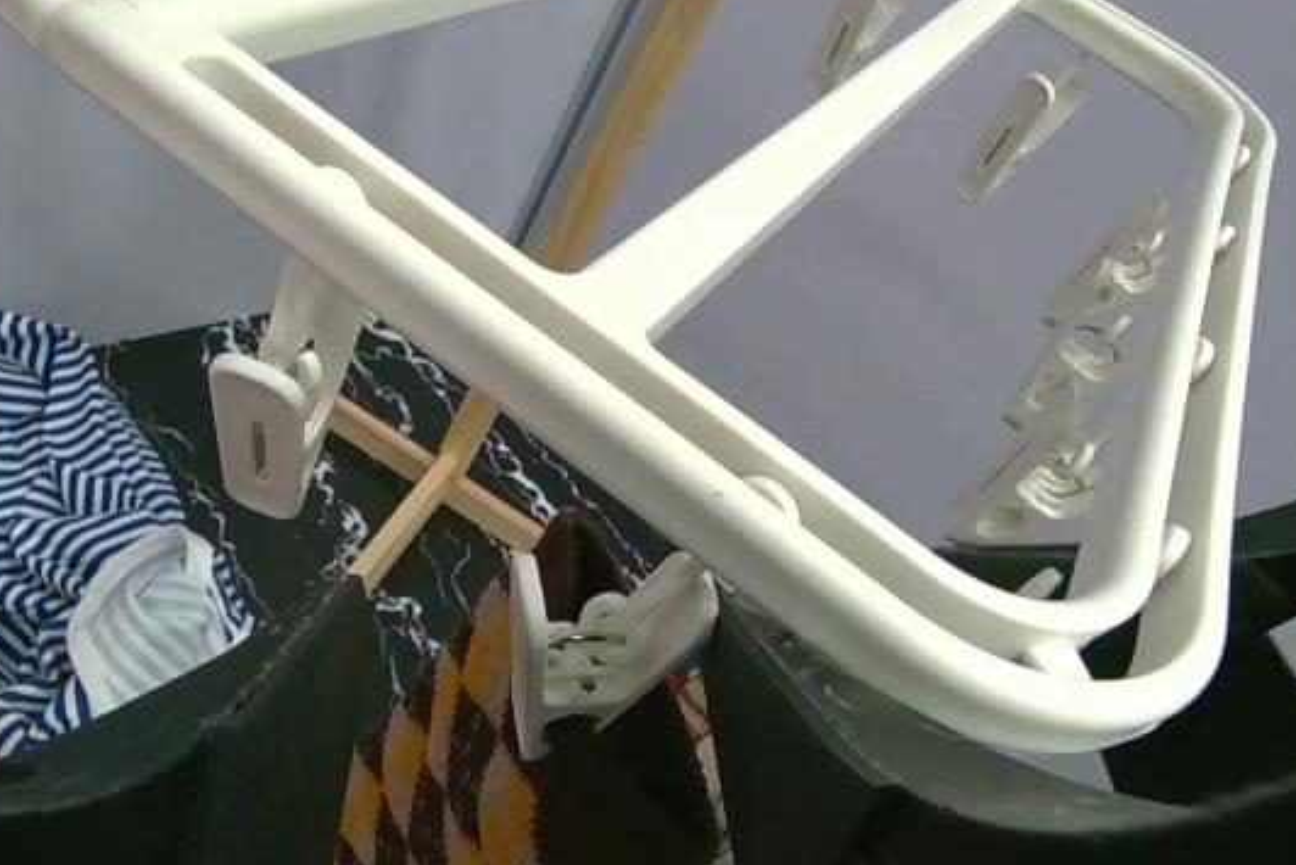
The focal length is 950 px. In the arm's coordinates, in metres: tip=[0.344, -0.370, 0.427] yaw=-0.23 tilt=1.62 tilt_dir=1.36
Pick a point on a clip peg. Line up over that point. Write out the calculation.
Clip peg: pixel (593, 663)
Going straight down, the gripper lands at: (539, 611)
Gap right in the image ~ 0.009 m
Gap up in the image ~ -0.007 m
Image right, in the arm's axes = (cos(yaw), sin(yaw)) = (cos(-0.23), sin(-0.23)) = (0.974, -0.228)
Image up, in the arm's axes = (-sin(yaw), cos(yaw)) = (0.228, 0.974)
Move = gap right * image right + gap up * image up = 0.009 * (0.974, -0.228) + (-0.007) * (0.228, 0.974) = (0.007, -0.009) m
Goal = tip + move = (0.344, -0.370) + (0.007, -0.009) = (0.351, -0.379) m
Distance to move = sqrt(0.007**2 + (-0.009)**2) = 0.011 m
Lined up already (within 0.02 m)? 0.011 < 0.02, so yes
